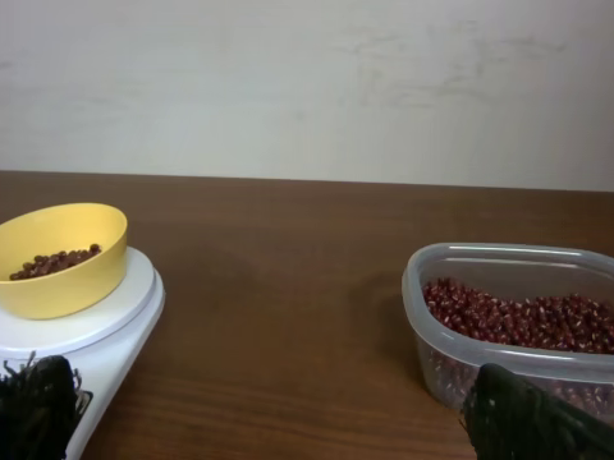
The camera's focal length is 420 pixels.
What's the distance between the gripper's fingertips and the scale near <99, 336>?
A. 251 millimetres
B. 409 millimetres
A

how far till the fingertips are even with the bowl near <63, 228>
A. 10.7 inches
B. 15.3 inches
A

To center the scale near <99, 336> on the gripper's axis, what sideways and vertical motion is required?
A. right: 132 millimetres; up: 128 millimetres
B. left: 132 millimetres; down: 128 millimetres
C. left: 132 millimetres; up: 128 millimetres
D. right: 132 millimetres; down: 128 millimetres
B

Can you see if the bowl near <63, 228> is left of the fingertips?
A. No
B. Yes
B

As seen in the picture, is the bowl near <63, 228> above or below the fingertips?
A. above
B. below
A

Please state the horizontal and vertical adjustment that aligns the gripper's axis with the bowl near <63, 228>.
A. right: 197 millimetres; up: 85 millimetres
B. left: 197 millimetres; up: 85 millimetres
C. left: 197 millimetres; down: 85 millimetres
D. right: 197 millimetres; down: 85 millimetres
C

